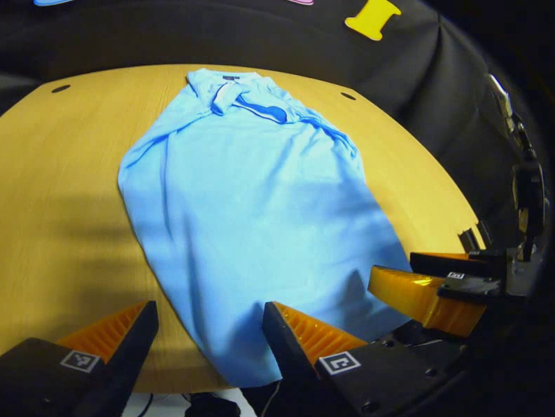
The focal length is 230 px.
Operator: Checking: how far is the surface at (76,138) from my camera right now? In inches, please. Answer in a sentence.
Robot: Along the camera's viewing axis, the surface at (76,138) is 7.7 in out.
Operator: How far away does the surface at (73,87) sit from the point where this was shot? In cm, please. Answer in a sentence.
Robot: Seen from the camera, the surface at (73,87) lies at a depth of 28.5 cm.
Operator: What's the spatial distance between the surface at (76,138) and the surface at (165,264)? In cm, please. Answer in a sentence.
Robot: The distance of the surface at (76,138) from the surface at (165,264) is about 23.9 cm.
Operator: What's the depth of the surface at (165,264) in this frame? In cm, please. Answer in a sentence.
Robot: The estimated depth of the surface at (165,264) from the camera is 14.7 cm.
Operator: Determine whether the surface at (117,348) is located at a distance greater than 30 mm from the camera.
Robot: yes
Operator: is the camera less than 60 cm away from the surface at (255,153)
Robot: yes
